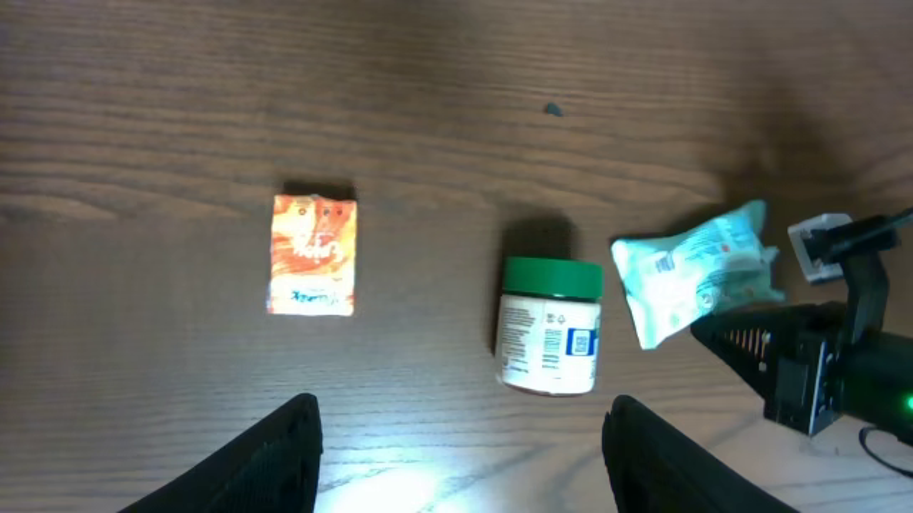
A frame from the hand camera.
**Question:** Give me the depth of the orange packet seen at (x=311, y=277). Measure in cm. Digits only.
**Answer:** 28.9

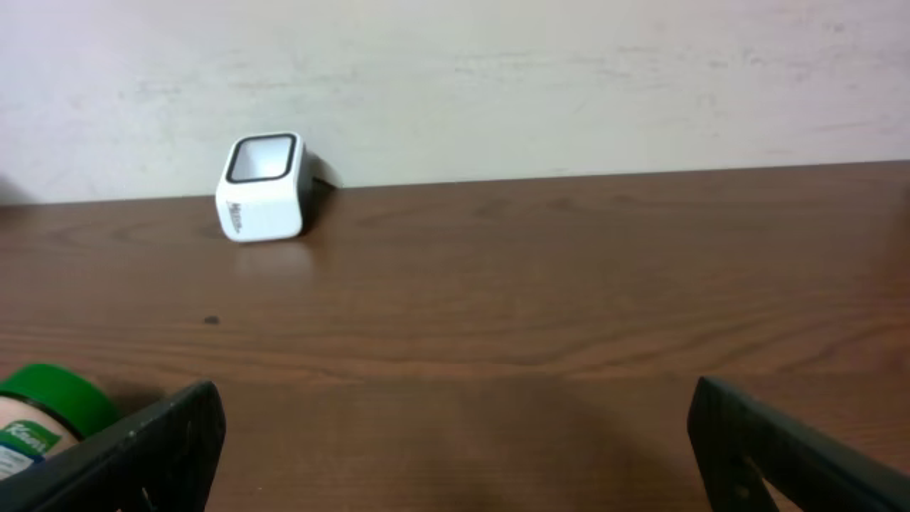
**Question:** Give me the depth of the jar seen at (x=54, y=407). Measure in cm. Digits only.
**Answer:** 24.8

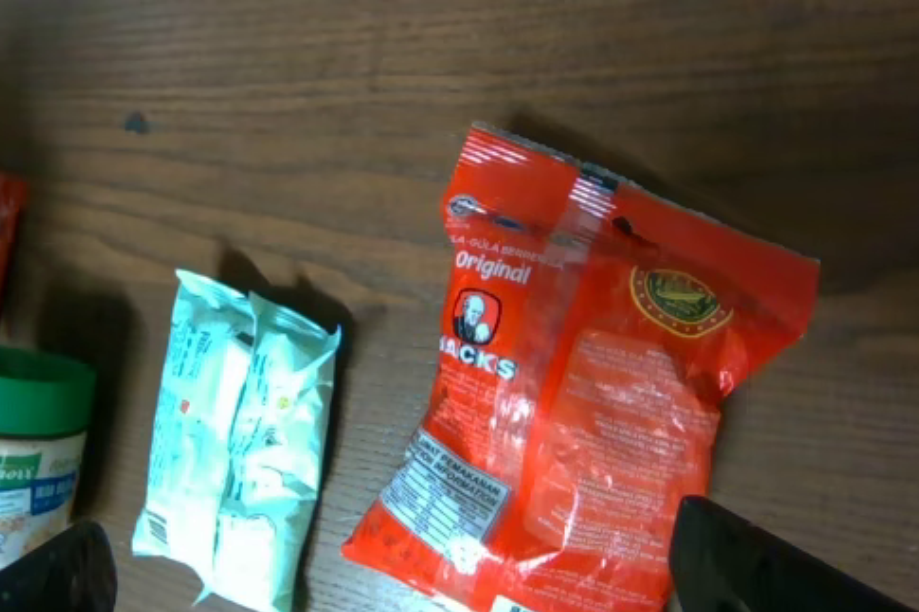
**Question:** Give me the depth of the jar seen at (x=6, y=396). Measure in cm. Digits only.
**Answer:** 24.1

